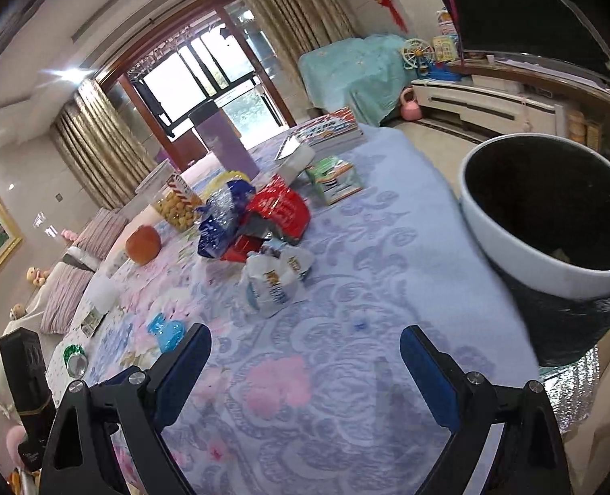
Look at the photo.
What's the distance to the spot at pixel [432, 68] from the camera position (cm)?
Around 114.0 cm.
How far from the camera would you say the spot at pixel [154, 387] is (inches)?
Around 2.3 in.
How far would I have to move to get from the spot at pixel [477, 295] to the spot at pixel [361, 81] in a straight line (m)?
Around 1.728 m.
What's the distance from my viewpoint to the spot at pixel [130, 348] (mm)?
Around 271 mm.
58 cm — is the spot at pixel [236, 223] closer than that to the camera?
Yep.
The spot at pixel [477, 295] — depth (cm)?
Around 12.3 cm.
